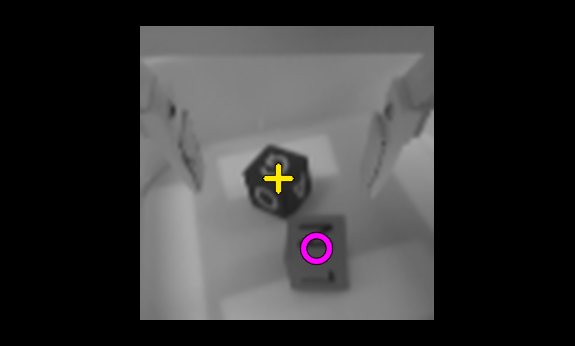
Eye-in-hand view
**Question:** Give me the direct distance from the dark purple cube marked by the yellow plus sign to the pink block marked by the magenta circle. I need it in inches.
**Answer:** Approximately 2.2 inches.

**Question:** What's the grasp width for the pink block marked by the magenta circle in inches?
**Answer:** Around 1.2 inches across.

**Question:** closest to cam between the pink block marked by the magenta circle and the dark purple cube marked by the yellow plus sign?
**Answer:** The pink block sits closer.

